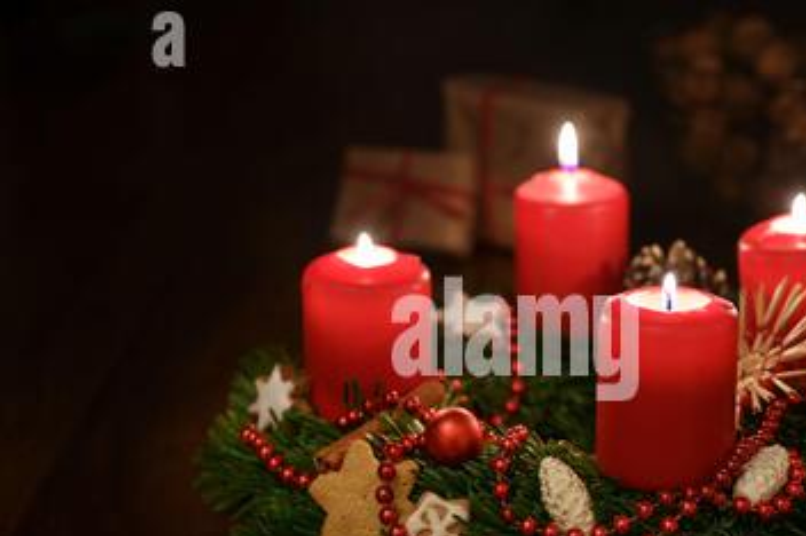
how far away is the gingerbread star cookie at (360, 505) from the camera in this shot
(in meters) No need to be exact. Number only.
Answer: 1.3
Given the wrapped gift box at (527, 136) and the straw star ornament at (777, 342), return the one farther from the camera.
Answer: wrapped gift box
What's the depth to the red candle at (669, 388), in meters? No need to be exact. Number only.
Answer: 1.3
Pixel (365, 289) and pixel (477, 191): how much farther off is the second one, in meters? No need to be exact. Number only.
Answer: 0.4
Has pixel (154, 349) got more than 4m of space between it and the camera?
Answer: no
